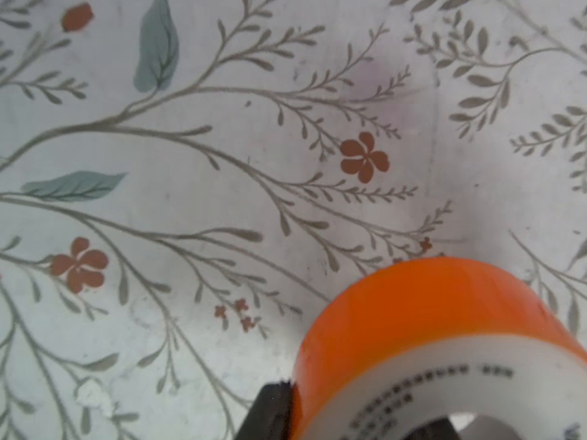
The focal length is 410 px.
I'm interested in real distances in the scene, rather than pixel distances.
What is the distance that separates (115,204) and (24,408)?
62 millimetres

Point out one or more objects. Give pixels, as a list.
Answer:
- orange roll [465,318]

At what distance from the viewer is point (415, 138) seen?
0.373 ft

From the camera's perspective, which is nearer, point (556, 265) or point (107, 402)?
point (556, 265)

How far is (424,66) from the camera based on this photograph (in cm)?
11.0

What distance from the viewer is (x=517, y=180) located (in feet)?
0.367

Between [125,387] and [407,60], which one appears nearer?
[407,60]

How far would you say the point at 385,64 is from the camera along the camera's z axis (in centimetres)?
11.2

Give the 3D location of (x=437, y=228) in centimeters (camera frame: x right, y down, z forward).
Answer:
(4.3, 0.2, 11.7)

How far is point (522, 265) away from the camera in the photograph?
115 mm

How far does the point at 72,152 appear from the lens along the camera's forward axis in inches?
4.98

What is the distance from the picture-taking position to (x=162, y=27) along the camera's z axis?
0.118 metres

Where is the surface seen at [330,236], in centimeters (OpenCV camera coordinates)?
(1.1, 0.4, 12.1)

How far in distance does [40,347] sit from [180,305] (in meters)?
0.042

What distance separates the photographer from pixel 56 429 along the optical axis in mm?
139

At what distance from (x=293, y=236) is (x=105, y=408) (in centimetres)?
7.3

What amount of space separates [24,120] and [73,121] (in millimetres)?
13

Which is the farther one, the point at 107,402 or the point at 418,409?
the point at 107,402
